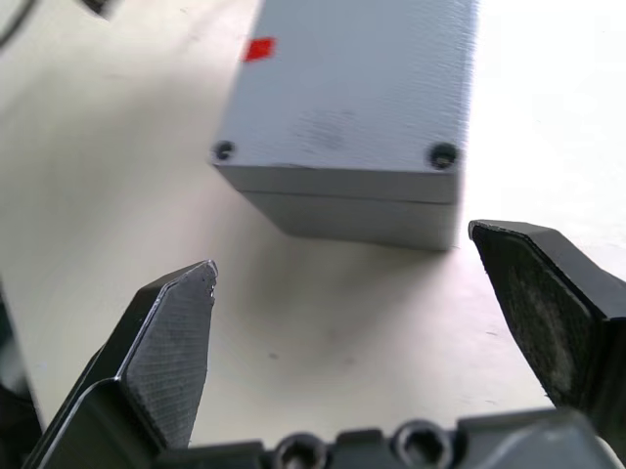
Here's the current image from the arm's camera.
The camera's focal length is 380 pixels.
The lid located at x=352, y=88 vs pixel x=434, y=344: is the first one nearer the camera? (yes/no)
Yes

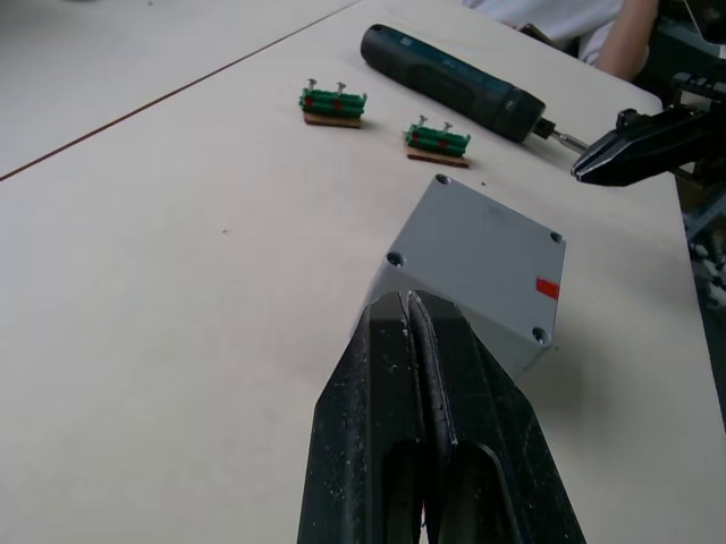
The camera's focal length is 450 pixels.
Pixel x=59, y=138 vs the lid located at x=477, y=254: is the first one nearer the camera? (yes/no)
No

